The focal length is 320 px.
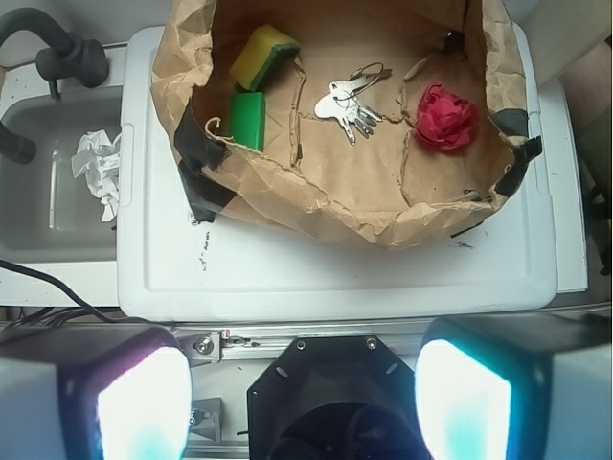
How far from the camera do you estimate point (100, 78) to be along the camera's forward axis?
30.4 cm

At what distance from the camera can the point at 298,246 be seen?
28.5 centimetres

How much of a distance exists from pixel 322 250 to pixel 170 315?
0.149m

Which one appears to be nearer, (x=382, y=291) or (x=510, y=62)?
(x=510, y=62)

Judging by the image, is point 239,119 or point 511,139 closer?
point 511,139

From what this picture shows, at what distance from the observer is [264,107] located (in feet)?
0.952

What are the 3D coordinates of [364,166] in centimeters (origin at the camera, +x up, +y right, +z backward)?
(6.3, 6.8, -29.2)

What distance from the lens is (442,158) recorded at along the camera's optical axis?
0.944 feet

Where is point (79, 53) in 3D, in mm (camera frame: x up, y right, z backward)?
(171, -200, -277)

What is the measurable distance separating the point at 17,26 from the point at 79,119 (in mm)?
103

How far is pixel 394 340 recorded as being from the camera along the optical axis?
0.277m

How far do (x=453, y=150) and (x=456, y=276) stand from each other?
0.377 ft

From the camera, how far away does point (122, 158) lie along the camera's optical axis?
298 mm

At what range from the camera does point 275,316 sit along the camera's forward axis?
0.920 ft

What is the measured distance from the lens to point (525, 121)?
0.180 metres

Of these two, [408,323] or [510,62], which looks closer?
[510,62]

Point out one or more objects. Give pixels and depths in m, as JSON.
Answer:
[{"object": "basin", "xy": [57, 192], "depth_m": 0.331}, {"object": "white lid", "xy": [336, 274], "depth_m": 0.282}, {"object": "silver keys", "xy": [346, 103], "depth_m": 0.295}]

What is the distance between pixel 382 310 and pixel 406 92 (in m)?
0.203
